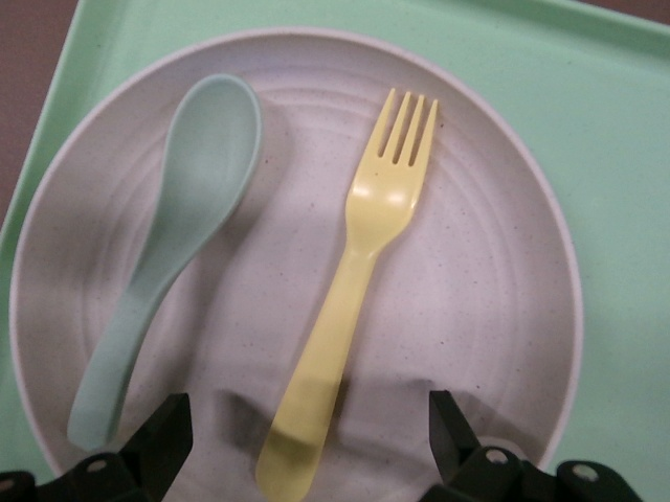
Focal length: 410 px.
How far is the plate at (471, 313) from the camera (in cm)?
14.2
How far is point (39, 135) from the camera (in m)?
0.166
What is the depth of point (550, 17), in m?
0.149
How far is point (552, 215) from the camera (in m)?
0.127
